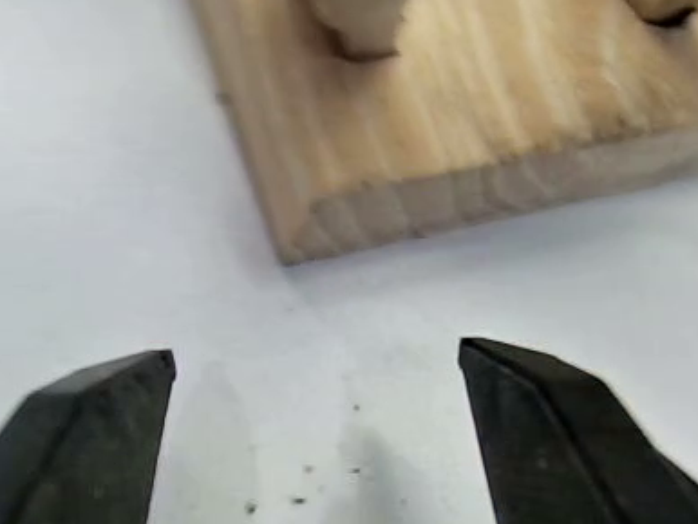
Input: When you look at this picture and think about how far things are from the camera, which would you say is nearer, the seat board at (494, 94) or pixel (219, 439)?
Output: pixel (219, 439)
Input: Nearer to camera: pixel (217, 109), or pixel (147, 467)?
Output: pixel (147, 467)
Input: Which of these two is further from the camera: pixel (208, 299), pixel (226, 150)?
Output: pixel (226, 150)
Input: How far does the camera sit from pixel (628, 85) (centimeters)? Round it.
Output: 16
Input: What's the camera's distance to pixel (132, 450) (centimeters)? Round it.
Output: 8
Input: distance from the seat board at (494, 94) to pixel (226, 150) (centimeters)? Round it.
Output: 7
